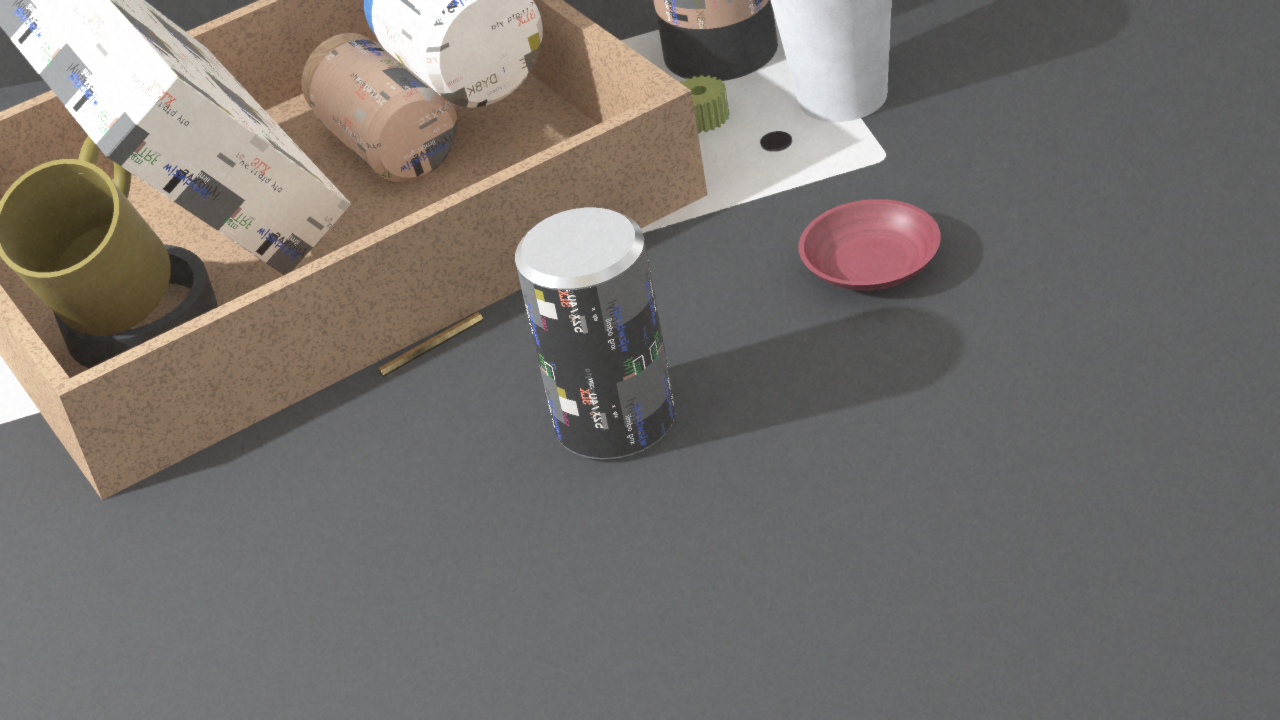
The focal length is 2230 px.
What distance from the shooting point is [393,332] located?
1265mm

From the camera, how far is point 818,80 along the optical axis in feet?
4.478

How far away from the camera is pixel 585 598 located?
109.8cm

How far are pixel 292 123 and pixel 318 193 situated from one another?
21.6cm

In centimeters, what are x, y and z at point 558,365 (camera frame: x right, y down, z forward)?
(-4.2, 0.3, 113.6)

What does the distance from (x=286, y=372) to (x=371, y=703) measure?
0.796 ft

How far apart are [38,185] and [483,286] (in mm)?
256

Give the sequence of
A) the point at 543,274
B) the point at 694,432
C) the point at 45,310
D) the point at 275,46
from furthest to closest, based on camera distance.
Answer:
1. the point at 275,46
2. the point at 45,310
3. the point at 694,432
4. the point at 543,274

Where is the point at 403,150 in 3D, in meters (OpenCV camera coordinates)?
(-0.146, -0.129, 1.376)

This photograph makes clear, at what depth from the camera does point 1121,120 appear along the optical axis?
1.342m

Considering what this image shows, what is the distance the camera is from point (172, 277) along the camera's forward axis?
53.13 inches

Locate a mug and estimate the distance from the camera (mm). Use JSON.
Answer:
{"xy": [69, 230], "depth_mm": 1296}

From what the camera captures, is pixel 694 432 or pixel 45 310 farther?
pixel 45 310

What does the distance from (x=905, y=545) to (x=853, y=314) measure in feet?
0.609

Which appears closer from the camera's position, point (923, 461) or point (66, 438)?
point (923, 461)

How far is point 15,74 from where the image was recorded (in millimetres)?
1808

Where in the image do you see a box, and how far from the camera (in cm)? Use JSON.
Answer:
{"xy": [178, 121], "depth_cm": 119.0}

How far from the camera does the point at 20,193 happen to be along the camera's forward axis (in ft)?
4.083

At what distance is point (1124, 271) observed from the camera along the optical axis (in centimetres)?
123.1
